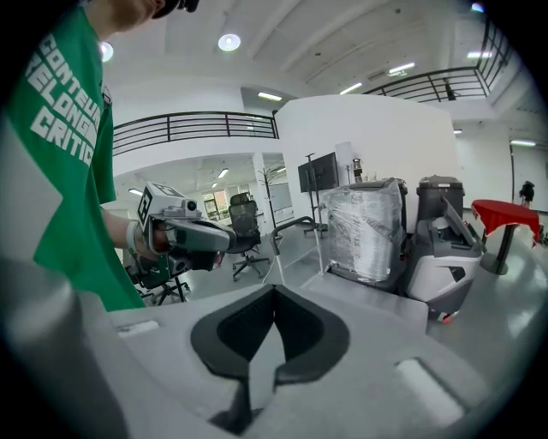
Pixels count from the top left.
Operator: Is the point at (359,276) more in the foreground than the point at (244,253)?
Robot: yes
Operator: Using depth, how far is the point at (359,276) from the point at (193,117) (feet)? A rough figure will do.
Robot: 14 ft
Operator: Estimate depth: the point at (340,117). Report lengths in feet. A rough figure will do.
Robot: 7 ft
Operator: Who is nearer to the camera, the point at (291,230) or the point at (311,140)?
Robot: the point at (311,140)
Operator: How far is the point at (291,230) located from the point at (340,117) (feet)? A rough figure will do.
Robot: 10 ft
Operator: camera to the point at (250,204) distance pls
Report lengths in feet. A rough figure will do.
Robot: 6 ft
Operator: Estimate the camera's range to the point at (193,117). Report lengths in feet. A rough figure will do.
Robot: 8 ft
